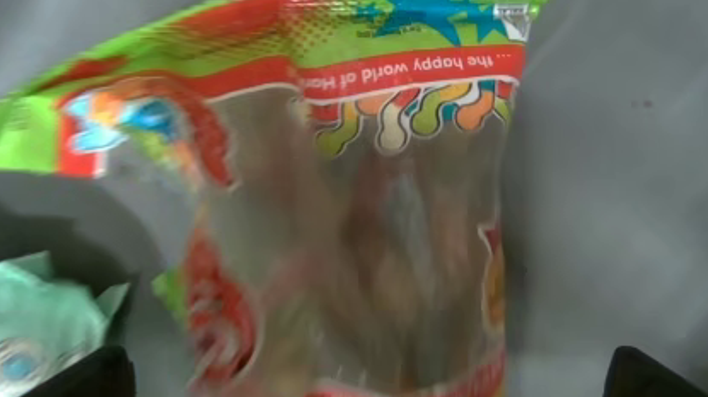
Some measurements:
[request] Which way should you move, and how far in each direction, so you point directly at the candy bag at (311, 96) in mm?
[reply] 11mm left, 30mm up
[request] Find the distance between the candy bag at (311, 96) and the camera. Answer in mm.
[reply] ~139mm
